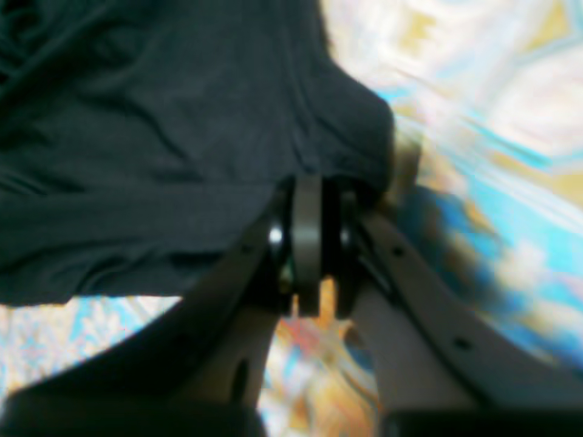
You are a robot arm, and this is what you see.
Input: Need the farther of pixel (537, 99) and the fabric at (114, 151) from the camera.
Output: the fabric at (114, 151)
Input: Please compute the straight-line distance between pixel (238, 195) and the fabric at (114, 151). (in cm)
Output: 9.2 cm
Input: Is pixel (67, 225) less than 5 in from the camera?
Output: no
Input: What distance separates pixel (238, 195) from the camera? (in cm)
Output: 15.7 cm
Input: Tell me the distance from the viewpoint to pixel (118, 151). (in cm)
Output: 19.8 cm
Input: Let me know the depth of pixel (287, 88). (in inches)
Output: 5.4 in
